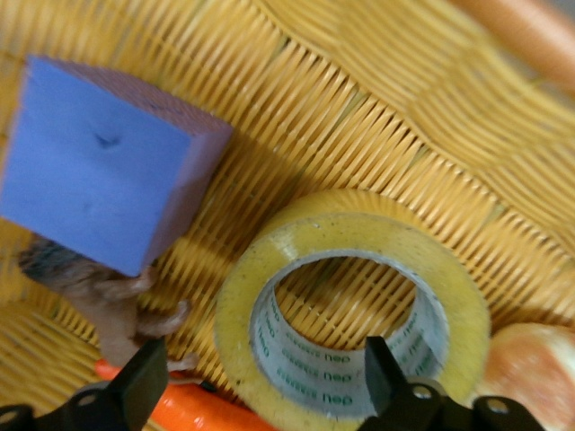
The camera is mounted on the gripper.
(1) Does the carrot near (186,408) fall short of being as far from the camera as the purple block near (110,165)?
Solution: no
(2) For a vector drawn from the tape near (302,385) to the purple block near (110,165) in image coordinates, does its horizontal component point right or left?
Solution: left
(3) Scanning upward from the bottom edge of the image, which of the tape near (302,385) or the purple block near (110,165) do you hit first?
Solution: the tape
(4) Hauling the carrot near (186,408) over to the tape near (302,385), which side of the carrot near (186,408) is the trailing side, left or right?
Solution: left
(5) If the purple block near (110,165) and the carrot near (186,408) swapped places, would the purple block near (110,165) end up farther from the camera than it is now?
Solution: yes
